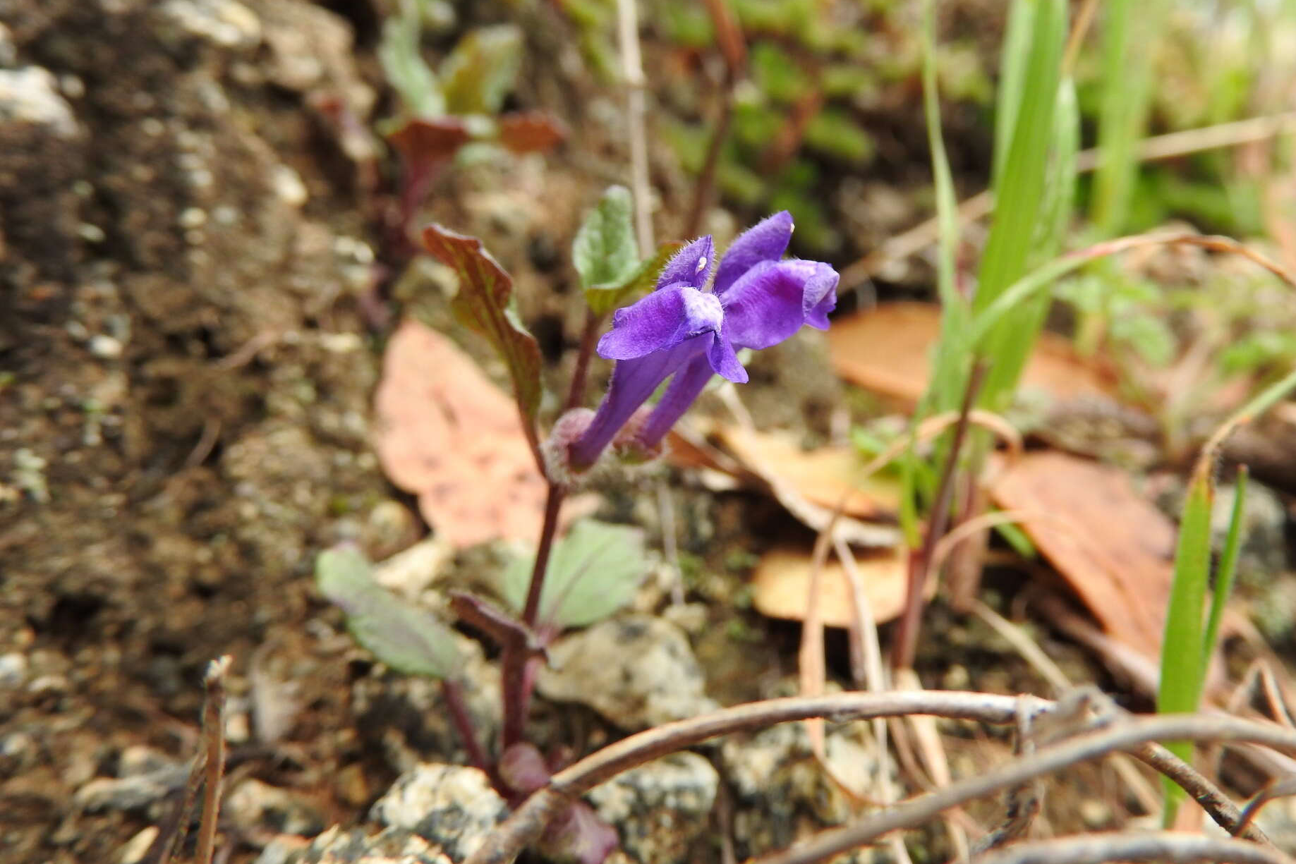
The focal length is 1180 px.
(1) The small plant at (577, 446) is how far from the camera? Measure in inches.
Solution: 4
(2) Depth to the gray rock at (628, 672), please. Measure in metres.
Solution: 0.12
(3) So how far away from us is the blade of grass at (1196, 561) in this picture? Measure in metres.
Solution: 0.10
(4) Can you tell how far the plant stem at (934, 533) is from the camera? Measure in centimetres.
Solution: 12
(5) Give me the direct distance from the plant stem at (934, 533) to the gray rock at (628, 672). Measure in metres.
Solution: 0.03
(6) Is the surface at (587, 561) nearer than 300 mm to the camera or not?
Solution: Yes.
